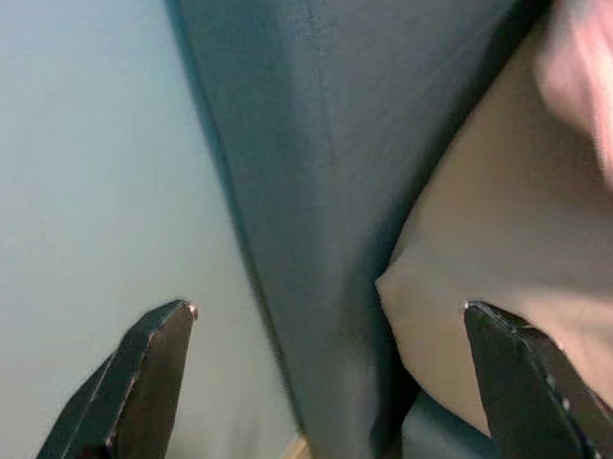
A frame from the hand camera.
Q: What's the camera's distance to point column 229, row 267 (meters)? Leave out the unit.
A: 0.408
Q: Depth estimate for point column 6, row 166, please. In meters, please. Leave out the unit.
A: 0.242
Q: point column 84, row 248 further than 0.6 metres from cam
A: no
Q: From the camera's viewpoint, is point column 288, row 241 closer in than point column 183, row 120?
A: no
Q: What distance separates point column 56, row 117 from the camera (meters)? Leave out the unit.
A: 0.255
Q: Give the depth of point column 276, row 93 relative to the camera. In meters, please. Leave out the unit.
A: 0.281
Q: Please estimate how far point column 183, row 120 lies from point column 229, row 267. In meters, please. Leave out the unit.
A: 0.140
